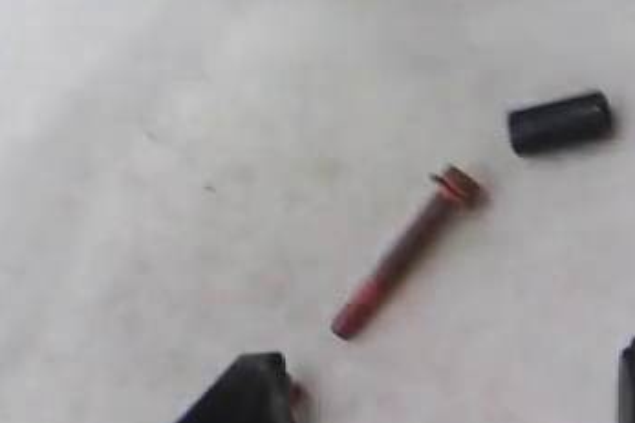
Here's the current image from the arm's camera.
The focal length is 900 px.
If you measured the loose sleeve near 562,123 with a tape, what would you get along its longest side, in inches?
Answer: Looks like 1.5 inches.
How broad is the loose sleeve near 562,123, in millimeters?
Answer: Something like 19 millimeters.
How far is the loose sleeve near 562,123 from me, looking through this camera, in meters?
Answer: 0.336 meters or so.
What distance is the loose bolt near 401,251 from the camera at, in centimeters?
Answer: 34.4 centimeters from the camera.
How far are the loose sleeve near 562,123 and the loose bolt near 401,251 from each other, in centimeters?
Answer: 7.8 centimeters or so.
